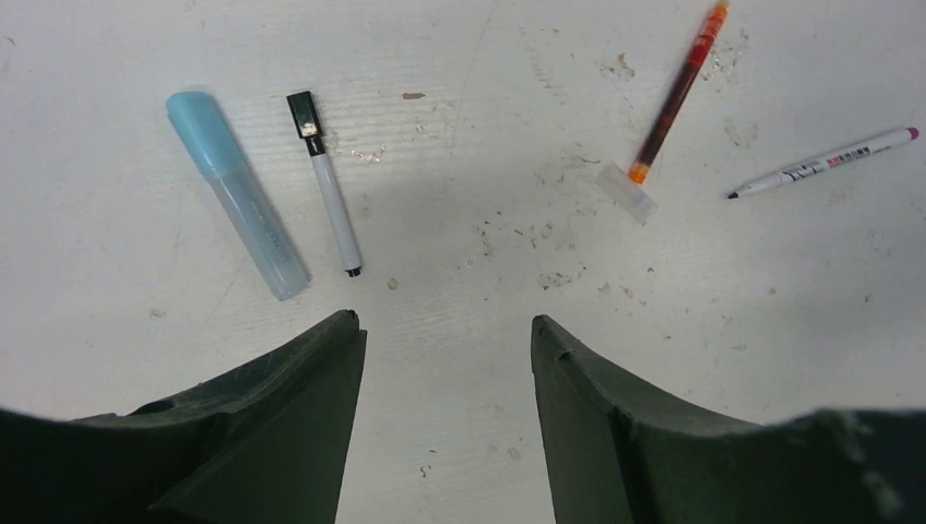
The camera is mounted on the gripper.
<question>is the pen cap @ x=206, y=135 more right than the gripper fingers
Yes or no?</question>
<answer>no</answer>
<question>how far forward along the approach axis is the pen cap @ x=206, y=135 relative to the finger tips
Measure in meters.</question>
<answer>Around 0.122 meters forward.</answer>
